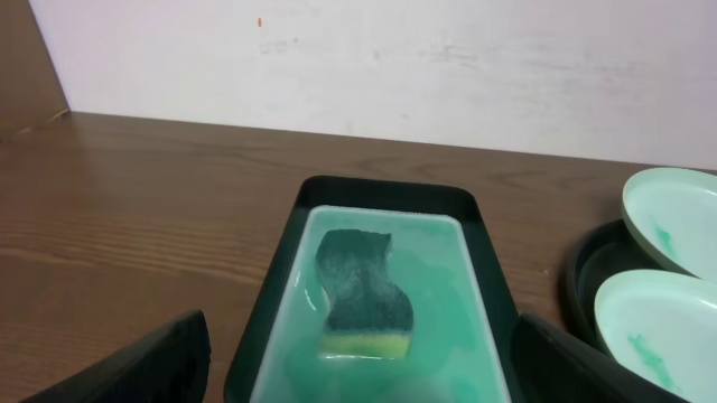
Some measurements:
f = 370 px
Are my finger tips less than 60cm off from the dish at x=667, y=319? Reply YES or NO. YES
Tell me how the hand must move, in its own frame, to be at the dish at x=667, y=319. right by 26.2cm, then down by 15.4cm, then forward by 16.3cm
